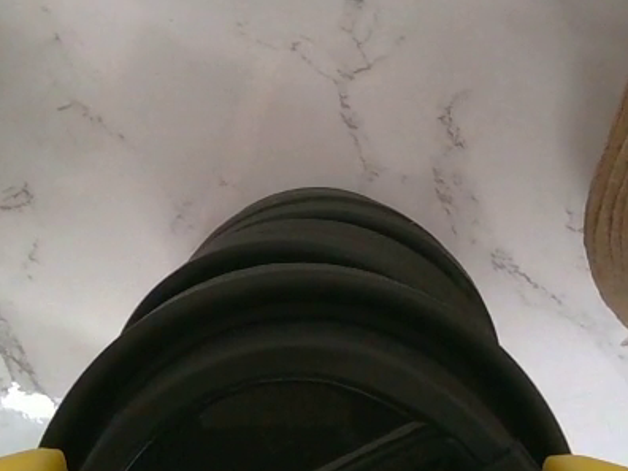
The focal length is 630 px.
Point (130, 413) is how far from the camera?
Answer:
Approx. 8.2 cm.
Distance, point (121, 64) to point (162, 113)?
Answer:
Approx. 2.1 cm.
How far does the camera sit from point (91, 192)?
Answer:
Approx. 21.3 cm.
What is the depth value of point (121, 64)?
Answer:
Approx. 20.8 cm.
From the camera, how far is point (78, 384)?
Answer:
Approx. 9.4 cm.
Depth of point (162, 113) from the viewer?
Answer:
Approx. 21.1 cm.
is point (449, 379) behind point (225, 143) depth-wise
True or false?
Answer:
False.
